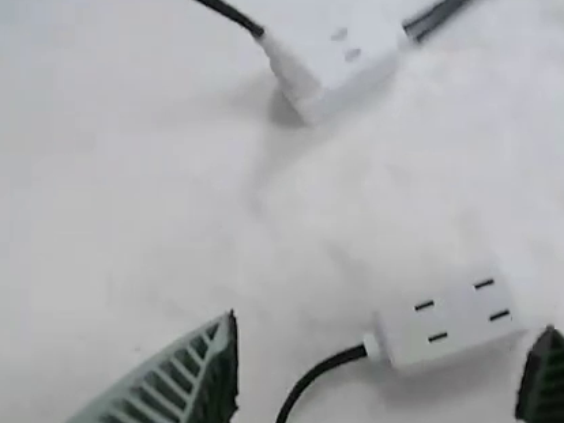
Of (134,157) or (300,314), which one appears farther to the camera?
(134,157)

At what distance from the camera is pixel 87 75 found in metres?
0.304

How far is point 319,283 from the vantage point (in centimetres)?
24.6

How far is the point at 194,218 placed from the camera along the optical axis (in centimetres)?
26.8

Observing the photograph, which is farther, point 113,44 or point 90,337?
point 113,44

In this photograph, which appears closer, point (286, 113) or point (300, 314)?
point (300, 314)

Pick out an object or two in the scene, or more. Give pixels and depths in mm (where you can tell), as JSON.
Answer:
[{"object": "black cord", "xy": [284, 414]}, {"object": "white socket", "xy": [447, 321], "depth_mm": 229}]

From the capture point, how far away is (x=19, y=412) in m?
0.261

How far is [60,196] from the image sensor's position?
11.30 inches

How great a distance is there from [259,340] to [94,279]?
0.265 feet

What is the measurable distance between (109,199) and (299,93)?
0.098 meters

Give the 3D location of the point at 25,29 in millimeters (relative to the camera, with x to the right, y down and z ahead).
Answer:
(-135, -96, 324)

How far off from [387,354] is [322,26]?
0.148 meters

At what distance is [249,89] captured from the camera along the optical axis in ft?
0.920

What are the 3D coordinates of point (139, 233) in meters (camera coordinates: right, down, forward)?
(-0.063, 0.010, 0.272)

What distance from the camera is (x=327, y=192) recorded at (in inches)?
10.10

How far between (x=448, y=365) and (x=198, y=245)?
11.2 centimetres

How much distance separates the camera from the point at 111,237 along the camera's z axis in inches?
10.79
